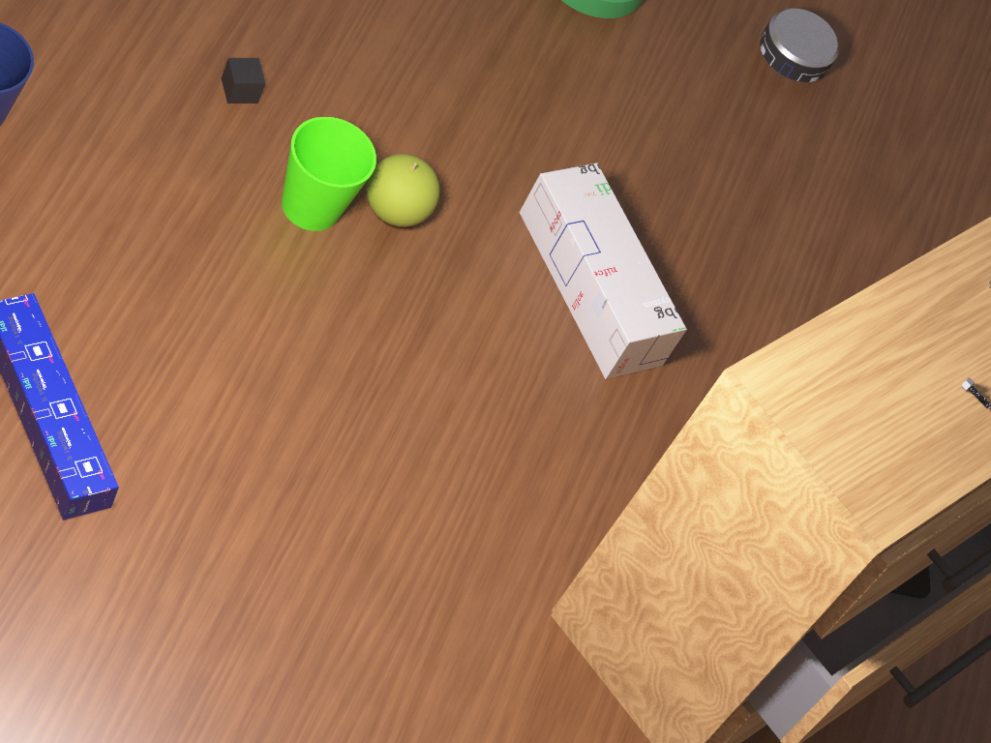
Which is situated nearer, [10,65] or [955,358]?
[955,358]

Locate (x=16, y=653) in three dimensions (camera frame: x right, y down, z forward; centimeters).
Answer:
(-40.3, 23.7, 205.2)

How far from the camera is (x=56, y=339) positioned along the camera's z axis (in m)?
2.233

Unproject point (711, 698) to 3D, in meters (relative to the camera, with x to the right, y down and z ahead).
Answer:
(0.186, 0.281, 2.100)

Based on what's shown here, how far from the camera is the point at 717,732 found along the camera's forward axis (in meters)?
2.133

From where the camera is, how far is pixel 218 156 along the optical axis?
94.77 inches

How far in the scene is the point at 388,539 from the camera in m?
2.229

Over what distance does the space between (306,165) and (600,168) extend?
0.300m

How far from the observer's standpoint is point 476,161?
8.233 feet

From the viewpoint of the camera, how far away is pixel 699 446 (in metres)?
1.972

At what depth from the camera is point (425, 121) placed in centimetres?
251.7

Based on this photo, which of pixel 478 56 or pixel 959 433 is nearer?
pixel 959 433

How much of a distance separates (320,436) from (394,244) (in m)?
0.248

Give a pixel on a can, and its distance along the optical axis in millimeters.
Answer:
(799, 44), 2703 millimeters

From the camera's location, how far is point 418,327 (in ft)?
7.777

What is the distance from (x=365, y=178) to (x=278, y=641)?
1.541 ft

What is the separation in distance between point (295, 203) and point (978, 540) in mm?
724

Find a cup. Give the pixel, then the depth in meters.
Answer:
[325,171], 2.408 meters

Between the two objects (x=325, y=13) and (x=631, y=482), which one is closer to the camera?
(x=631, y=482)
